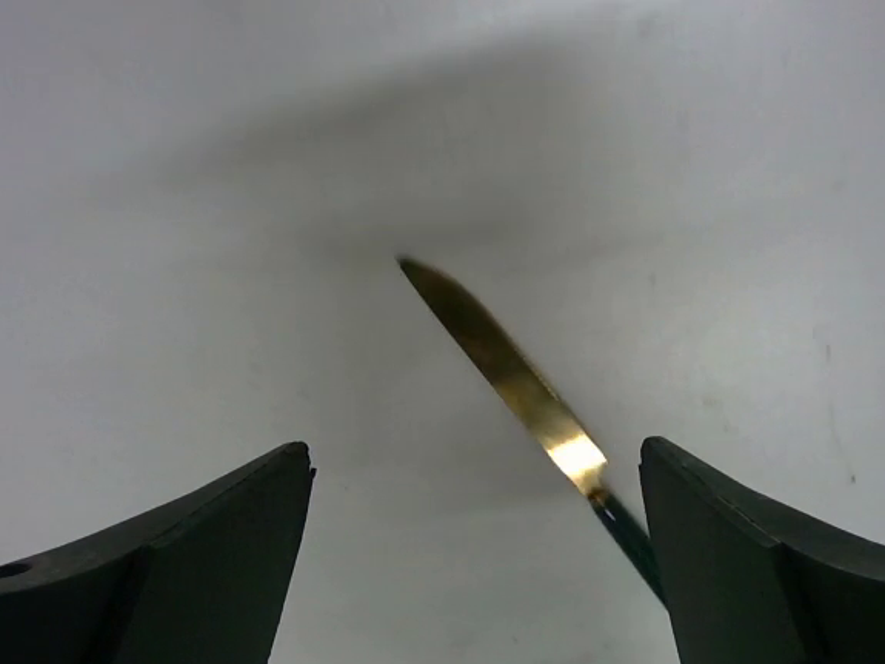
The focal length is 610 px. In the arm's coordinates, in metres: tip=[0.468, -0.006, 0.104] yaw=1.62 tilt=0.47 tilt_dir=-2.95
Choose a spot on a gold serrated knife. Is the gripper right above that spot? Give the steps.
Gold serrated knife: at (520, 385)
Going straight down, the gripper lands at: (495, 352)
Error right in the image ≈ 0.009 m
Error up in the image ≈ -0.013 m
Image right, in the arm's axes = (cos(yaw), sin(yaw)) = (cos(1.62), sin(1.62)) = (-0.049, 0.999)
Image up, in the arm's axes = (-sin(yaw), cos(yaw)) = (-0.999, -0.049)
Move = error right × image right + error up × image up = 0.009 × (-0.049, 0.999) + (-0.013) × (-0.999, -0.049) = (0.013, 0.010) m
New position = tip + move = (0.468, -0.006) + (0.013, 0.010) = (0.481, 0.004) m
Distance to move = √(0.013² + 0.010²) = 0.016 m
Lined up (within 0.02 m)? 0.016 < 0.02, so yes
